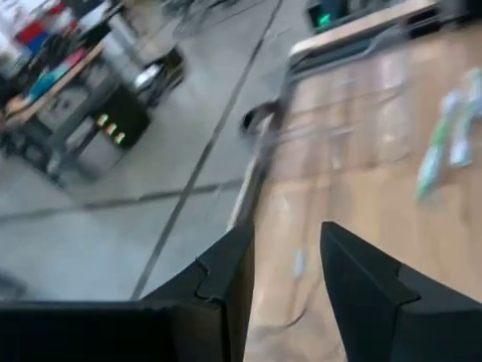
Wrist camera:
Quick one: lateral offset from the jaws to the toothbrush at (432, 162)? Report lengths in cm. 20.1 cm right, approximately.
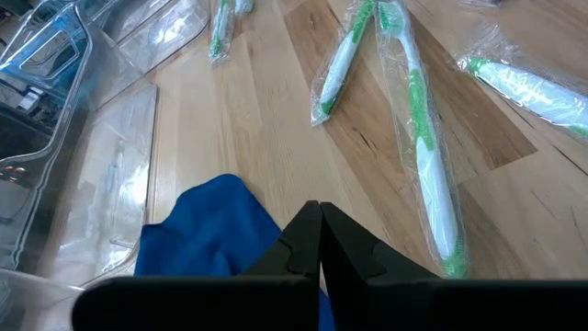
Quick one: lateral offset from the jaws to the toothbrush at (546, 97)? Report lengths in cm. 10.4 cm right, approximately.
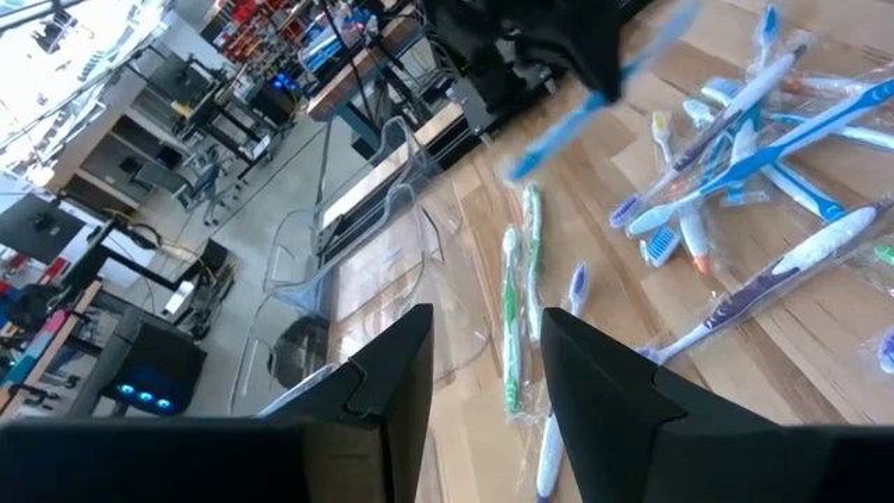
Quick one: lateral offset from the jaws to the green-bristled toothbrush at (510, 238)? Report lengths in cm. 4.9 cm right, approximately.
